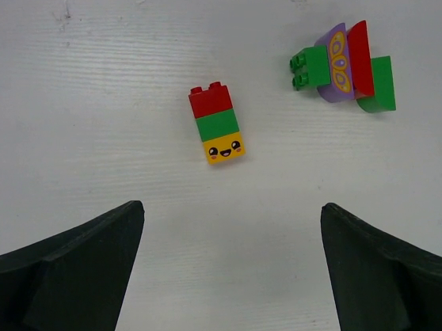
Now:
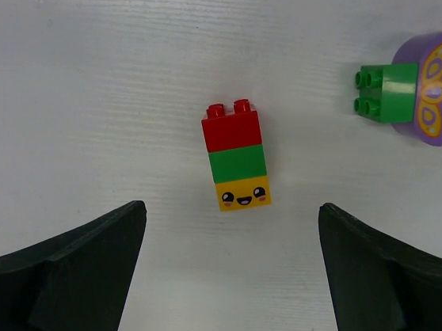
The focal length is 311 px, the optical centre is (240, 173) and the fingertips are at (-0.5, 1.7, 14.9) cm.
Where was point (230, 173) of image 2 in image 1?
[213, 132]
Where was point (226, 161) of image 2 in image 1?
[208, 123]
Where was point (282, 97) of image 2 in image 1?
[242, 82]
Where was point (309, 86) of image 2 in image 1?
[259, 74]
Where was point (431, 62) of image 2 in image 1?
[333, 43]
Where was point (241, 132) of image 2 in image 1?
[217, 101]
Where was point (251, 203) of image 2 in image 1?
[231, 154]
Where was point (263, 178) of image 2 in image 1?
[237, 134]
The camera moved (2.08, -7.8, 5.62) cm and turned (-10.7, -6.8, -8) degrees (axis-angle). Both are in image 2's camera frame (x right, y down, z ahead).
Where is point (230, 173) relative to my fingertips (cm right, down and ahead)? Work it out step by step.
Same point in image 1: (213, 132)
Lens distortion: small
Without the rotation = (213, 132) rotated by (10.7, 6.8, 8) degrees = (260, 70)
Parallax in y = 70 - 173 = -103 px
Pixels from centre = 70 - 173 = -103 px
Depth = (focal length × move down - pixels from centre × move ahead) / parallax = (311 × (-7.8) - (-103) × 5.62) / (-103) = (-2425.8 - (-578.86)) / (-103) = -1846.94 / (-103) = 17.9 cm
Right of the camera = (x - centre x) × depth / focal length = (230 - 240) × 17.9 / 311 = -0.6 cm
Down from the camera = (y - centre y) × depth / focal length = (173 - 173) × 17.9 / 311 = 0.0 cm
Offset = (right, down, depth) - fingertips = (-0.6, 0.0, 17.9) - (-0.5, 1.7, 14.9) = (-0.1, -1.7, 3.0) cm
Would closing now pinch that exact spot? no
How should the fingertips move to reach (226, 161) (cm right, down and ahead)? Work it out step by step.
Same point in image 1: (208, 123)
Lens distortion: small
Without the rotation = (208, 123) rotated by (10.7, 6.8, 8) degrees = (256, 60)
Parallax in y = 60 - 161 = -101 px
Pixels from centre = 60 - 173 = -113 px
Depth = (focal length × move down - pixels from centre × move ahead) / parallax = (311 × (-7.8) - (-113) × 5.62) / (-101) = (-2425.8 - (-635.06)) / (-101) = -1790.74 / (-101) = 17.7 cm
Right of the camera = (x - centre x) × depth / focal length = (226 - 240) × 17.7 / 311 = -0.8 cm
Down from the camera = (y - centre y) × depth / focal length = (161 - 173) × 17.7 / 311 = -0.7 cm
Offset = (right, down, depth) - fingertips = (-0.8, -0.7, 17.7) - (-0.5, 1.7, 14.9) = (-0.3, -2.4, 2.8) cm
Would closing now pinch that exact spot? no
